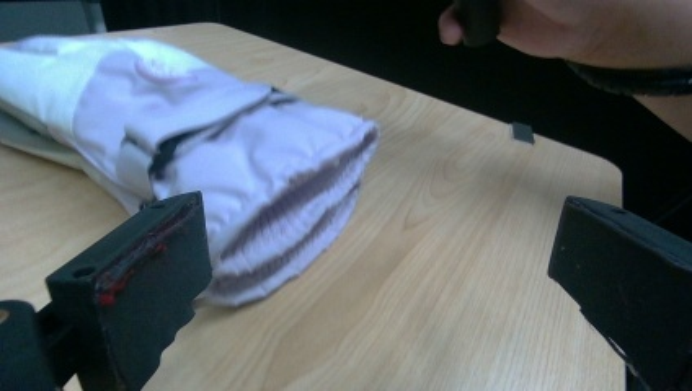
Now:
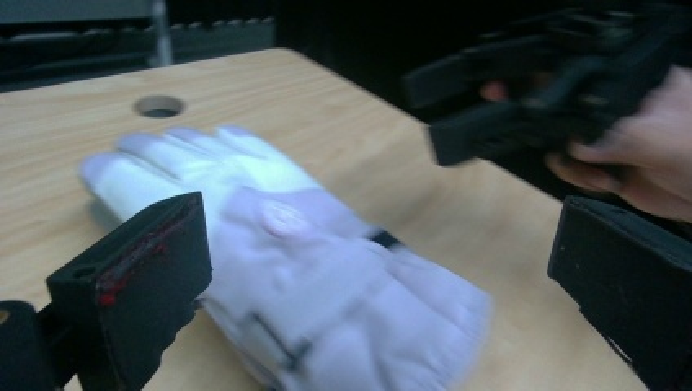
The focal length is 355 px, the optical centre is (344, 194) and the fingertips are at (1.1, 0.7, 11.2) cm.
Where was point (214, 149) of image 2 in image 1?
[103, 41]
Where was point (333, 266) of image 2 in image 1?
[212, 100]
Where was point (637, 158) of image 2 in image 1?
out of view
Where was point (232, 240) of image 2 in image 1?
[108, 89]
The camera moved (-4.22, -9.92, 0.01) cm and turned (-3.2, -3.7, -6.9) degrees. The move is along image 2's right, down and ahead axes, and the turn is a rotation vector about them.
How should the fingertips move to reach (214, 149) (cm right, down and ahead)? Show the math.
Same point in image 1: (103, 41)
Lens distortion: small
With the camera's turn undone = (103, 41) rotated by (3.2, 3.7, 6.9) degrees = (150, -3)
Shift in y = -3 - 149 = -152 px
Pixels from centre = -3 - 194 = -197 px
Depth = (focal length * move down - pixels from centre * move ahead) / shift = (355 * (-9.92) - (-197) * 0.01) / (-152) = (-3521.6 - (-1.97)) / (-152) = -3519.63 / (-152) = 23.2 cm
Right of the camera = (x - centre x) * depth / focal length = (214 - 344) * 23.2 / 355 = -8.5 cm
Down from the camera = (y - centre y) * depth / focal length = (149 - 194) * 23.2 / 355 = -2.9 cm
Offset = (right, down, depth) - fingertips = (-8.5, -2.9, 23.2) - (1.1, 0.7, 11.2) = (-9.6, -3.6, 12.0) cm
Would the fingertips close on that exact spot? no
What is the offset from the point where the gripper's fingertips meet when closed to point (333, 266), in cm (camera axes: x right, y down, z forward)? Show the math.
Same point in image 1: (212, 100)
Lens distortion: small
With the camera's turn undone = (212, 100) rotated by (3.2, 3.7, 6.9) degrees = (249, 67)
Shift in y = 67 - 266 = -199 px
Pixels from centre = 67 - 194 = -127 px
Depth = (focal length * move down - pixels from centre * move ahead) / shift = (355 * (-9.92) - (-127) * 0.01) / (-199) = (-3521.6 - (-1.27)) / (-199) = -3520.33 / (-199) = 17.7 cm
Right of the camera = (x - centre x) * depth / focal length = (333 - 344) * 17.7 / 355 = -0.5 cm
Down from the camera = (y - centre y) * depth / focal length = (266 - 194) * 17.7 / 355 = 3.6 cm
Offset = (right, down, depth) - fingertips = (-0.5, 3.6, 17.7) - (1.1, 0.7, 11.2) = (-1.6, 2.9, 6.5) cm
Would the fingertips close on that exact spot? no
